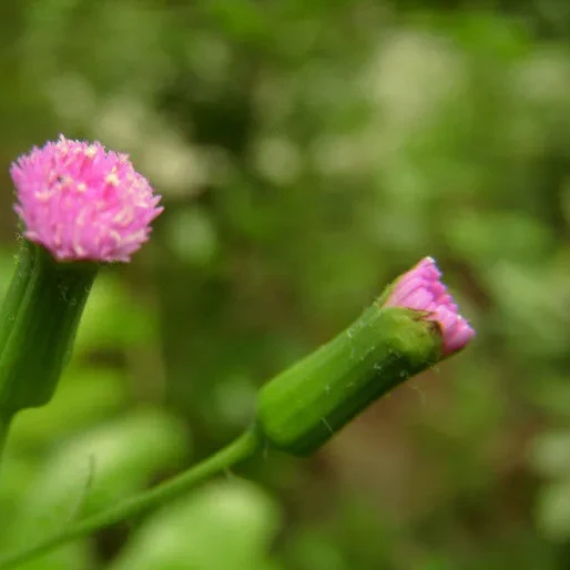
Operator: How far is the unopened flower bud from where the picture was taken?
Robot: The camera is 7.3 centimetres from the unopened flower bud.
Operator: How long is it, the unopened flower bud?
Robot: I'd guess 1.4 centimetres.
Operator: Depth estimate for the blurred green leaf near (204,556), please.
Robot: Looks like 13.3 centimetres.
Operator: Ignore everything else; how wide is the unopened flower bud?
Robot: Somewhere near 0.4 centimetres.
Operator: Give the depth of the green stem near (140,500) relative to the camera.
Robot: Approximately 7.4 centimetres.
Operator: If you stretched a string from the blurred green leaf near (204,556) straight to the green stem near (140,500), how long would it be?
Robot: 6.1 centimetres
